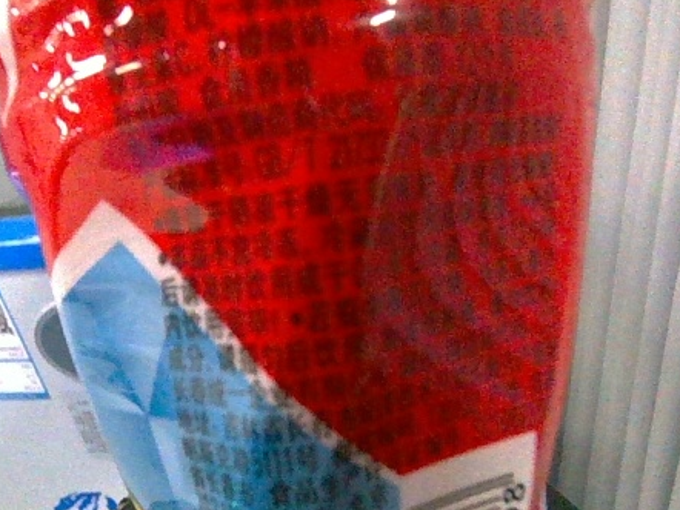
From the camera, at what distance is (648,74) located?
534mm

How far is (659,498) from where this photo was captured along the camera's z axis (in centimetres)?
64.7

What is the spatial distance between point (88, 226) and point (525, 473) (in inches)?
2.13

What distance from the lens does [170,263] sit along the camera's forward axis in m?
0.059

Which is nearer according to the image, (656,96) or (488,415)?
(488,415)

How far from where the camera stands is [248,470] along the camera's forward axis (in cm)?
5.9

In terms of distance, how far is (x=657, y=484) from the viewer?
64.5cm

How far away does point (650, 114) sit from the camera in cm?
54.9

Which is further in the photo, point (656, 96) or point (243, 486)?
point (656, 96)

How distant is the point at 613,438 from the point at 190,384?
749mm

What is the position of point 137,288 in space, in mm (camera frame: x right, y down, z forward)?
(-20, 3, 59)

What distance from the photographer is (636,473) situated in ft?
2.220

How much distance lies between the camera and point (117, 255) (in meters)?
0.059

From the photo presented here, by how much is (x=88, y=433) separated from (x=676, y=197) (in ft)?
1.682

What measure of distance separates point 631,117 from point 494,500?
1.886ft

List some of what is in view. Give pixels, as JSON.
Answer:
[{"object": "drink", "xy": [313, 228]}]

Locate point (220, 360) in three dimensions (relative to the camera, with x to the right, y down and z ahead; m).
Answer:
(-0.012, 0.010, 0.059)
